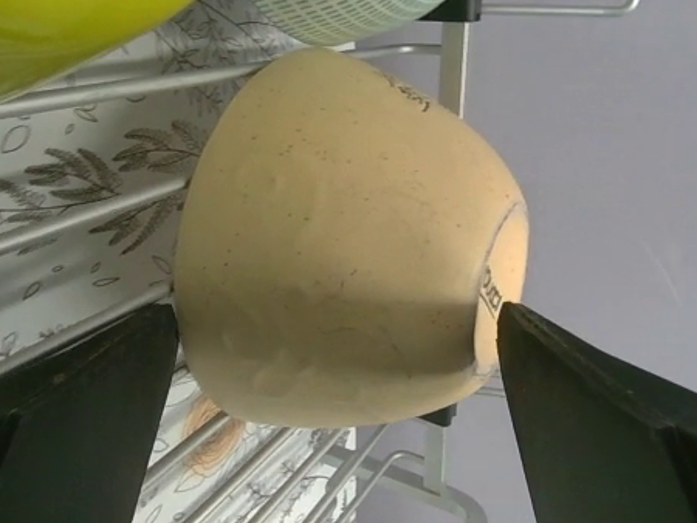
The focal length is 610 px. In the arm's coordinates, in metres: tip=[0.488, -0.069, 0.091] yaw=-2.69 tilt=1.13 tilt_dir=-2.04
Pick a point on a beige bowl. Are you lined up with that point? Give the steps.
Beige bowl: pixel (350, 256)
Where the gripper would land, going straight down: (334, 317)
Error right in the picture ≈ -0.008 m (measured in the arm's xy plane; from this camera angle, the point appears right of the landing spot)
Error up in the picture ≈ 0.020 m
Picture right, in the arm's axes = (cos(yaw), sin(yaw)) = (cos(-2.69), sin(-2.69)) = (-0.900, -0.436)
Picture up, in the arm's axes = (-sin(yaw), cos(yaw)) = (0.436, -0.900)
Move = error right · picture right + error up · picture up = -0.008 · (-0.900, -0.436) + 0.020 · (0.436, -0.900) = (0.016, -0.015) m
Goal = tip + move = (0.488, -0.069) + (0.016, -0.015) = (0.504, -0.084) m
Length of the move = √(0.016² + (-0.015)²) = 0.022 m
Lined up (within 0.02 m)? 0.022 ≥ 0.02, so no
